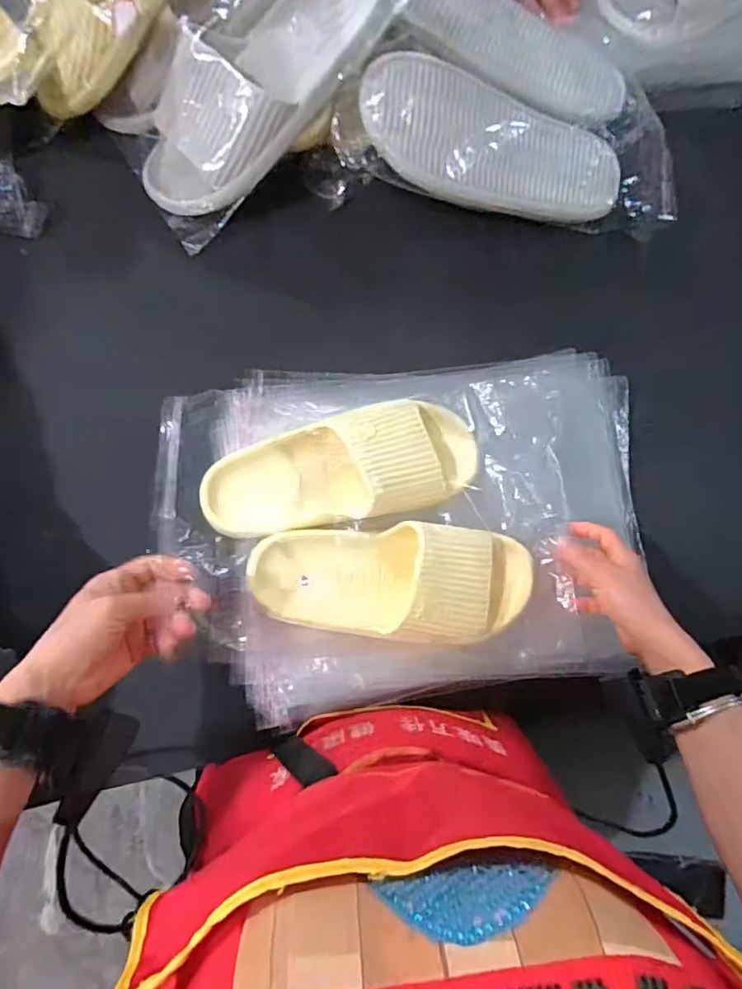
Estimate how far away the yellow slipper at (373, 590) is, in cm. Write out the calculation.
Opposite edges: (247, 562), (531, 597)
True span parallel to the image plane: about 25.5 cm
Span in pixels = sqrt((531 - 247)^2 + (597 - 562)^2) = 286 px
Focal length: about 540 px
Depth = focal length * true span / span in pixels = 540 * 25.5 / 286 = 48.1 cm
